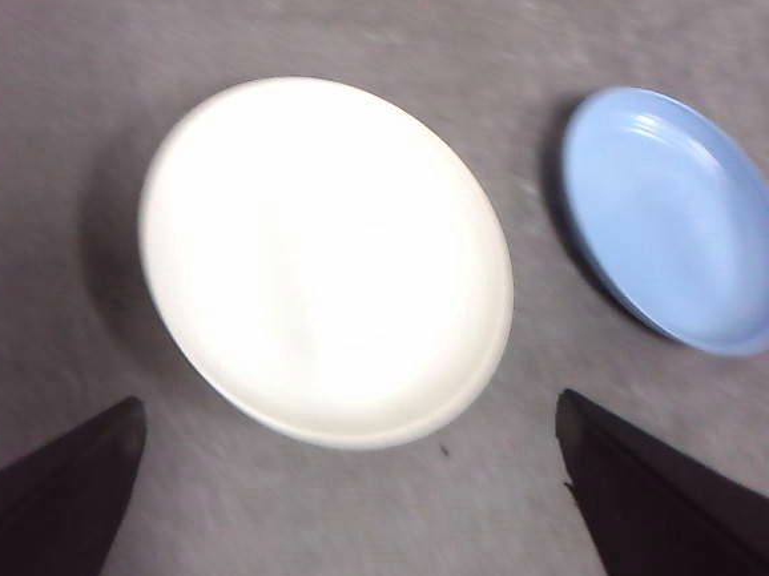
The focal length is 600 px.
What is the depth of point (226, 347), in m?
0.298
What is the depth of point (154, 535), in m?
0.264
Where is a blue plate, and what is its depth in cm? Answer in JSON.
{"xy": [671, 217], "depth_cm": 45.3}
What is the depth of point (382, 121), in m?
0.368
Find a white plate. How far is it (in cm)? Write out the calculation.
Pixel: (326, 257)
Opposite edges: (182, 119), (468, 405)
Size in pixels = sqrt((468 - 182)^2 + (405 - 119)^2) = 404 px
True size ≈ 21.0 cm
Depth = focal length * true size / size in pixels = 600 * 21.0 / 404 = 31.2 cm
